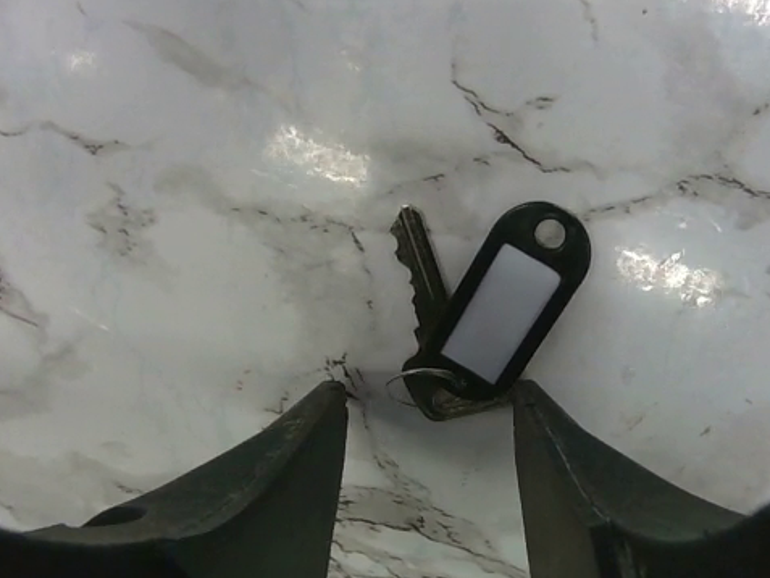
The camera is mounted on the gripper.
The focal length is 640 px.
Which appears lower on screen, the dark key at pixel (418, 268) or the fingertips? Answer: The fingertips
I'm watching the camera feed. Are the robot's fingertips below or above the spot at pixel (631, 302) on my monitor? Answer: Below
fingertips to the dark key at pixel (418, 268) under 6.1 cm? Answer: Yes
